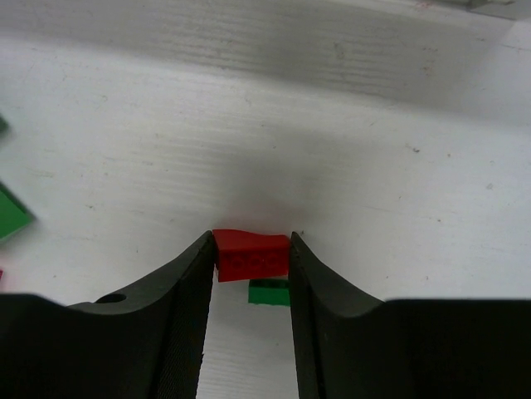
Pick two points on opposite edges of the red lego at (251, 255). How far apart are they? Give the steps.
Physical size ≈ 2.0 cm
Opposite edges: (251, 233), (251, 278)
Apparent size = 278 - 233 = 45 px
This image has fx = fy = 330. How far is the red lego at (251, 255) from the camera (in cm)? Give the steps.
Depth = focal length × physical size / apparent size = 330 × 2.0 / 45 = 14.7 cm
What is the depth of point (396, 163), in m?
0.14
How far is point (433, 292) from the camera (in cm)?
15.9
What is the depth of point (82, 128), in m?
0.14
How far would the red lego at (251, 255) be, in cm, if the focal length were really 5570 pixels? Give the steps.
Depth = focal length × physical size / apparent size = 5570 × 2.0 / 45 = 247.6 cm
